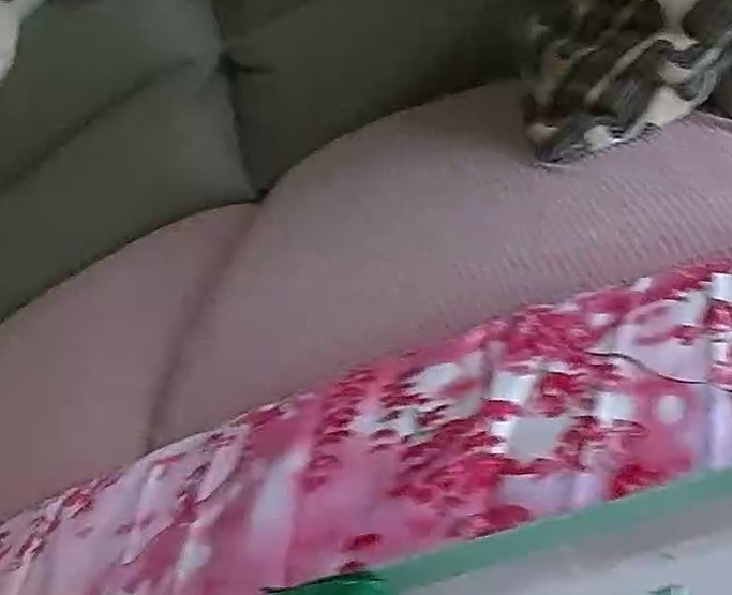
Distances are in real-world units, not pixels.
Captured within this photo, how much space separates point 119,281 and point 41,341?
0.406 ft

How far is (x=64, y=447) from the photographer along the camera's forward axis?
529 millimetres

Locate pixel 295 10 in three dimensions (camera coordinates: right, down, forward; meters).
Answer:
(-0.129, -0.426, 0.912)

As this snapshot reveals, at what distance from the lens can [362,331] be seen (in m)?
0.42

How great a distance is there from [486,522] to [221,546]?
136 mm

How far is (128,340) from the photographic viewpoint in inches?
25.69

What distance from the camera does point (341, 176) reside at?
69.0 cm

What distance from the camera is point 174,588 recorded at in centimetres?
29.6

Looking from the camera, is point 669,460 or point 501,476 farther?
point 501,476

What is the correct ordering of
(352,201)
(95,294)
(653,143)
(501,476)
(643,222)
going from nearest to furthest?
(501,476)
(643,222)
(653,143)
(352,201)
(95,294)

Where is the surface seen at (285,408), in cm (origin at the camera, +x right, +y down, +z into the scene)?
(-4.7, 6.2, 37.7)

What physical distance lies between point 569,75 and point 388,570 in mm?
402

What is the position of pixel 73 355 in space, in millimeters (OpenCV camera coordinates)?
(-324, 39, 677)

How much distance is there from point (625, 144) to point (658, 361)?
245 millimetres

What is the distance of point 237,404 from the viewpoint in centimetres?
43.0

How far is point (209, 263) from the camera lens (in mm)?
807

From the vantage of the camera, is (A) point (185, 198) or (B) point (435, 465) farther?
(A) point (185, 198)

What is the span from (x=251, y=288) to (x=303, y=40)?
0.49m

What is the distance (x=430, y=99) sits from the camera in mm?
861

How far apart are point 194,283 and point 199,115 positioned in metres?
0.33

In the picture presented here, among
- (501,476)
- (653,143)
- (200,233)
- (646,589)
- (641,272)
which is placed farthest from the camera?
(200,233)

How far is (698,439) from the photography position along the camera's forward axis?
236mm

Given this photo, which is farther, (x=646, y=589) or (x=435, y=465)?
(x=435, y=465)
